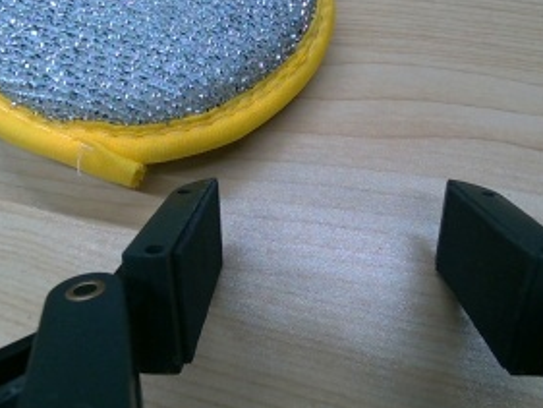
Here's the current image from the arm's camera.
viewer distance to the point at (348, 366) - 9.8 cm.
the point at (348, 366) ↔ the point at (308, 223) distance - 3.8 cm.
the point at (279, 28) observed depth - 11.6 cm.
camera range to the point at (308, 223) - 11.5 cm.
